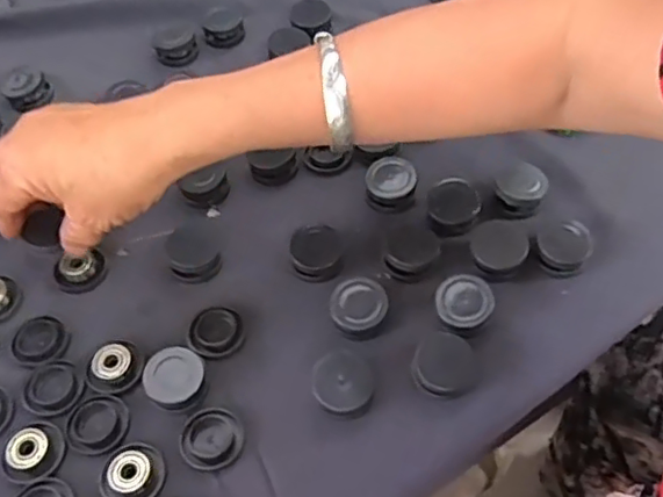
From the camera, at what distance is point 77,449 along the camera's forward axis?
37.8 centimetres

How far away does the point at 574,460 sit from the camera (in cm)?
63.2

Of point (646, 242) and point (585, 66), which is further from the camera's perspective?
point (646, 242)

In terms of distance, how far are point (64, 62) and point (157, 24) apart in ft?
0.259

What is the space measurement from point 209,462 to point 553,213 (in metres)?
0.258

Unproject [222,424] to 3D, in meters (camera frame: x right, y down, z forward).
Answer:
(-0.059, 0.096, 0.379)

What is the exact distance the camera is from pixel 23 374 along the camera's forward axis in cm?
40.8

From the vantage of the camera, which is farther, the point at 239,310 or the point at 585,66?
the point at 239,310

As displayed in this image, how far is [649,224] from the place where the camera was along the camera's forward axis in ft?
1.446

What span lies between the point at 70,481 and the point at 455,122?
10.91 inches

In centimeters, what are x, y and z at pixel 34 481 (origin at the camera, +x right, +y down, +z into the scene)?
(-15.6, 12.3, 36.8)

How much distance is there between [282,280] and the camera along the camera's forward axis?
439mm

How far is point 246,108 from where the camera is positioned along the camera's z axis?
0.342 metres

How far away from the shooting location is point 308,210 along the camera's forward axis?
464mm

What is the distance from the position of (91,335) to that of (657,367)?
0.373 metres

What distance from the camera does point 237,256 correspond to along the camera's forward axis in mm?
450

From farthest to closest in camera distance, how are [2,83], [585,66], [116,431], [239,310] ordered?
[2,83], [239,310], [116,431], [585,66]

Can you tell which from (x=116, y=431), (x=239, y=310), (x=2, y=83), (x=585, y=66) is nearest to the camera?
(x=585, y=66)

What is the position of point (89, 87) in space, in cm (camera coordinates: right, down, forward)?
(-18.8, -12.5, 55.1)

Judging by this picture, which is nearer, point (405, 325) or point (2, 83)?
point (405, 325)

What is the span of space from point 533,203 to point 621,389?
158 millimetres

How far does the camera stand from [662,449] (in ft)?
1.628

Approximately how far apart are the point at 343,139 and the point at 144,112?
10.1cm
